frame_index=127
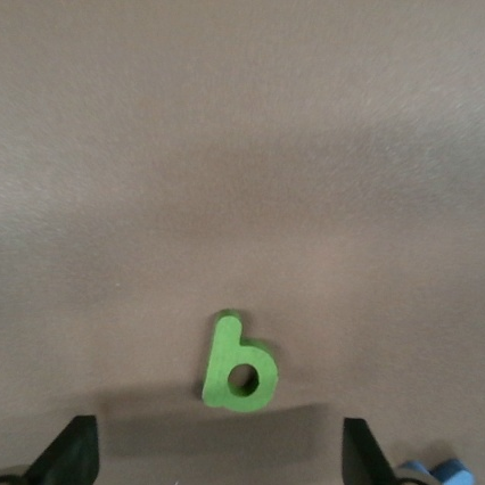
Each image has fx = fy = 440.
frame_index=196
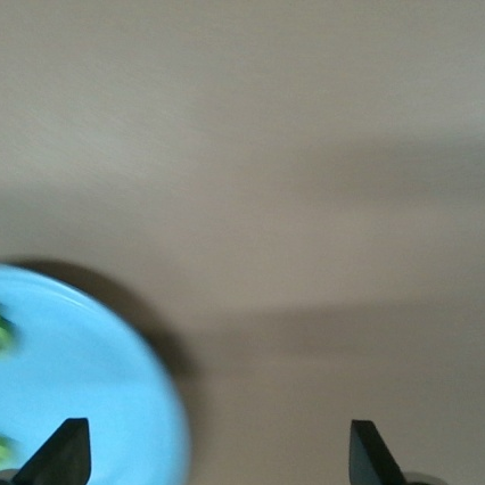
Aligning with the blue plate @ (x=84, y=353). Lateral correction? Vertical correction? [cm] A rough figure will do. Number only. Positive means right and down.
(-9, -1)
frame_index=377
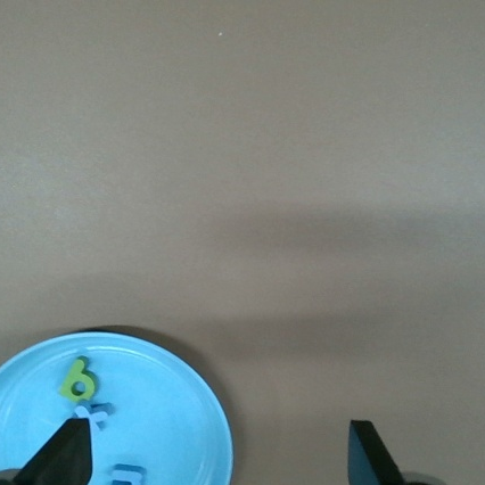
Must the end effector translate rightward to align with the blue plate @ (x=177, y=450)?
no
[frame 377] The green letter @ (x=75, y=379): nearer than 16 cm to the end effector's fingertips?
no
